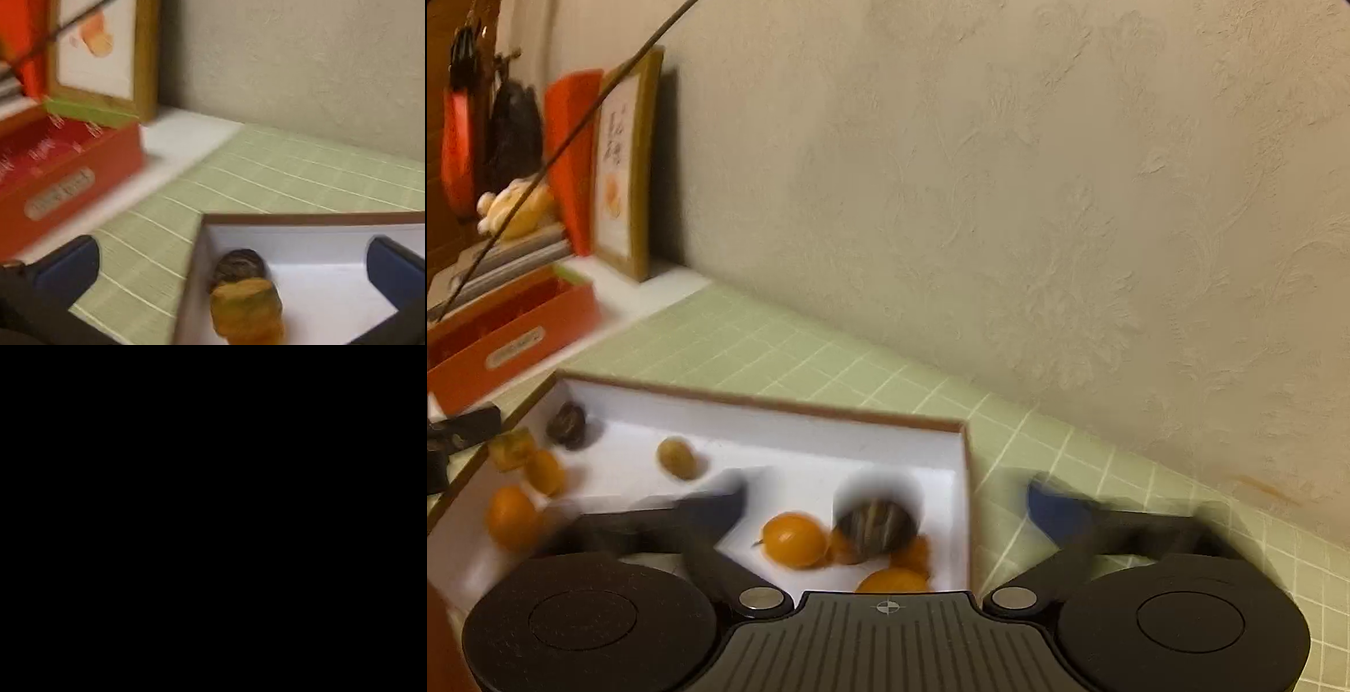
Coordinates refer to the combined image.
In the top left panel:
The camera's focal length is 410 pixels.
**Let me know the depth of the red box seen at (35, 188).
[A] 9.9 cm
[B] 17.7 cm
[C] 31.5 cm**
C

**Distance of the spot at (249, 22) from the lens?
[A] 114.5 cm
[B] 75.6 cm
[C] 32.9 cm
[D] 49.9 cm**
D

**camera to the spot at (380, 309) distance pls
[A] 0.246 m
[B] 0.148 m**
A

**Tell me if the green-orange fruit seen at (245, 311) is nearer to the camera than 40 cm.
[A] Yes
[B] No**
A

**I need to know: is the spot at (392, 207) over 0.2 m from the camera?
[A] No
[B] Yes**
B

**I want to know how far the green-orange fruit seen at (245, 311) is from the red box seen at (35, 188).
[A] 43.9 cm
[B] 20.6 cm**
B

